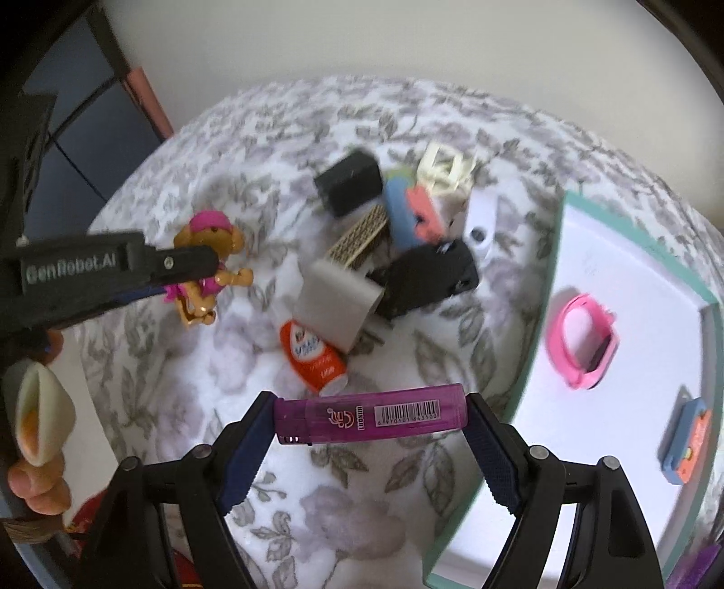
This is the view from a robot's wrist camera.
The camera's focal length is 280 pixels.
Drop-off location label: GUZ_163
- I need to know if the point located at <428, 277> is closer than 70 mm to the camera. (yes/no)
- No
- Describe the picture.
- A gripper holds an item above a floral-patterned tablecloth with assorted small objects and a white tray with a green rim.
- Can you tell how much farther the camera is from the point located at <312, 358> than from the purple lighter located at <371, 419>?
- 55 mm
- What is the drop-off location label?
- GUZ_163
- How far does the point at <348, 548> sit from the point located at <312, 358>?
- 122 mm
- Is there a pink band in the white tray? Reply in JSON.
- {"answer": "yes"}
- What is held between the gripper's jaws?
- It is a purple cylindrical tube with a barcode on it.
